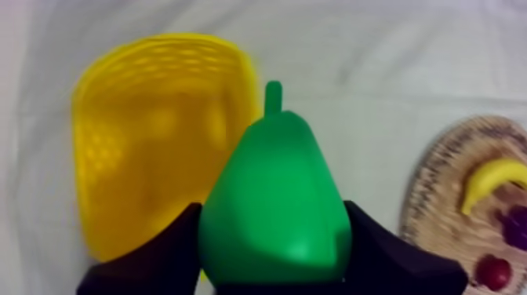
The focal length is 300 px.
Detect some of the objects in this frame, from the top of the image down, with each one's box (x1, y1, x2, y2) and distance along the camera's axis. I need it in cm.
- yellow plastic basket: [73, 34, 257, 261]; 37.7 cm
- round wooden board: [402, 116, 527, 295]; 35.7 cm
- yellow toy banana: [461, 158, 527, 215]; 33.1 cm
- red toy fruit: [476, 254, 512, 291]; 31.7 cm

